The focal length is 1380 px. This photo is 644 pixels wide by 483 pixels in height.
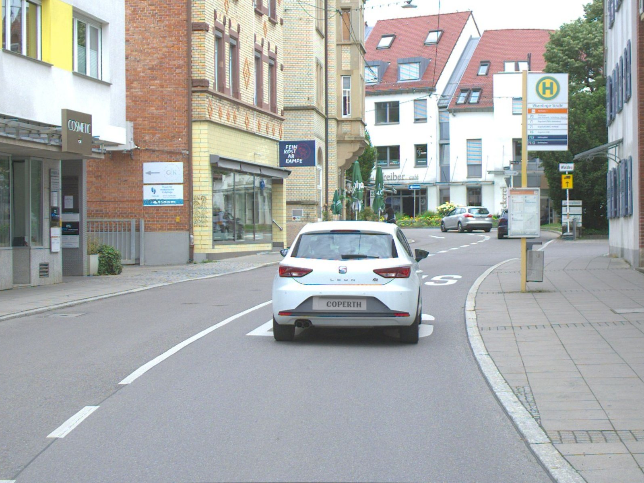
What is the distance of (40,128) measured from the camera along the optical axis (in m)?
25.3

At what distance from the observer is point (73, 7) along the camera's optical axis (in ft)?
93.8

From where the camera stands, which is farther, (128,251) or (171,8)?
(171,8)

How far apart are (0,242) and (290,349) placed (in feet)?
42.0

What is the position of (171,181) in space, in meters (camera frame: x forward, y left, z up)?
(39.89, 4.35, 1.72)

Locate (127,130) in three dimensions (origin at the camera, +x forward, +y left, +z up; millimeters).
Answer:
(32099, 4532, 2573)

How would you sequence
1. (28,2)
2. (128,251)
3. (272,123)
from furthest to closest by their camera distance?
(272,123)
(128,251)
(28,2)

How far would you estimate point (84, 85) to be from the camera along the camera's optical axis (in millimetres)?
29252

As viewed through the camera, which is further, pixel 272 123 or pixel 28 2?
pixel 272 123

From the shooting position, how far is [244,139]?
42.2 meters

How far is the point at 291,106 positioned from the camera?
48786mm

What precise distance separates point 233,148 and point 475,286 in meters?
15.2

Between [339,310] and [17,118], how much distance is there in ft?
41.2

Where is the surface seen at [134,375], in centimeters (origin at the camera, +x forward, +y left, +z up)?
(1314, 179, -127)

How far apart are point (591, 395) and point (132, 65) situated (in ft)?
73.2

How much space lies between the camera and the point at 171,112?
39.9 m

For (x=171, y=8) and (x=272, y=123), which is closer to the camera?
(x=171, y=8)

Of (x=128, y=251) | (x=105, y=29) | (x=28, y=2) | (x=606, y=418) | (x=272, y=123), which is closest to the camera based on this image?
(x=606, y=418)

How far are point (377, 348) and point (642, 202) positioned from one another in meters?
17.2

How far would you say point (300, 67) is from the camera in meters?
55.4

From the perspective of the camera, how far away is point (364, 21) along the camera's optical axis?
200ft

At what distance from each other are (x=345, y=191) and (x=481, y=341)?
4309 cm

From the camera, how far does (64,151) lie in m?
26.5
